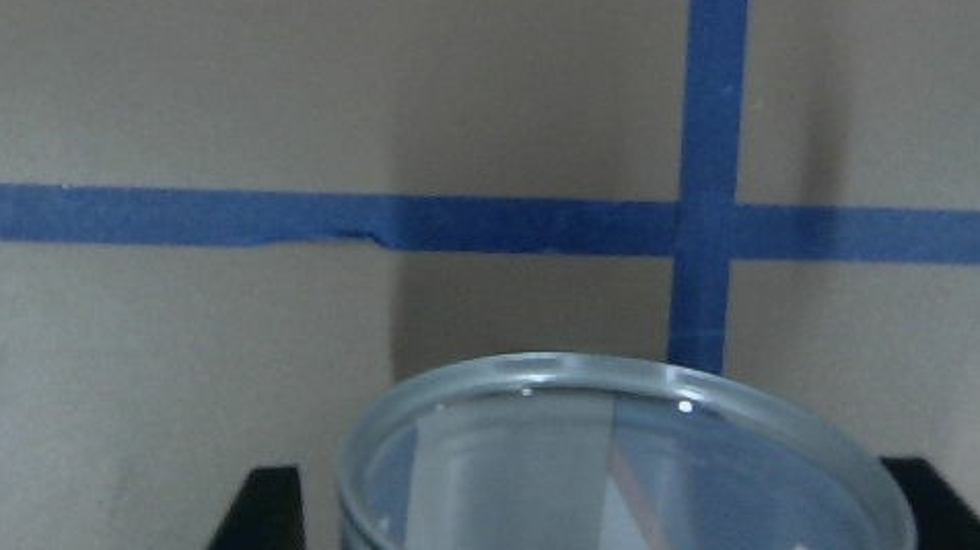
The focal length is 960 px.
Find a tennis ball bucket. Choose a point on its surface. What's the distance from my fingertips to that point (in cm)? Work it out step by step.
Where the fingertips would meet: pixel (582, 486), depth ~ 16.0 cm
Tennis ball bucket: pixel (532, 493), depth ~ 15.7 cm
Ahead = object depth - fingertip depth = 15.7 - 16.0 = -0.3 cm
Right of the fingertips ~ -0.8 cm
Down from the fingertips ~ 0.0 cm
Distance = sqrt(ahead**2 + right**2 + down**2) = sqrt((-0.3)**2 + (-0.8)**2 + 0.0**2) = 0.9 cm
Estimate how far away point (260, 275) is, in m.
0.162
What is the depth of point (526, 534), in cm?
15.4
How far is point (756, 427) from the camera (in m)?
0.160
